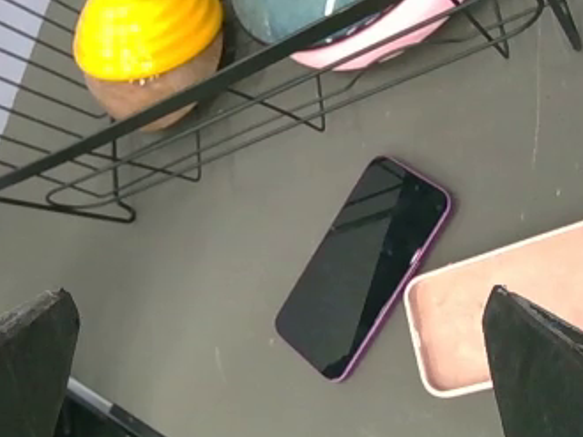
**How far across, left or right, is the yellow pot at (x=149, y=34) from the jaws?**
Estimate: 10.6 cm to the left.

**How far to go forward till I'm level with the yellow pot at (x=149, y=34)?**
Around 35.5 cm to go.

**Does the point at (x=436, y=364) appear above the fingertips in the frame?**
No.

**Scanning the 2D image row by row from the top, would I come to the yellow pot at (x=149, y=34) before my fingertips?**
Yes.

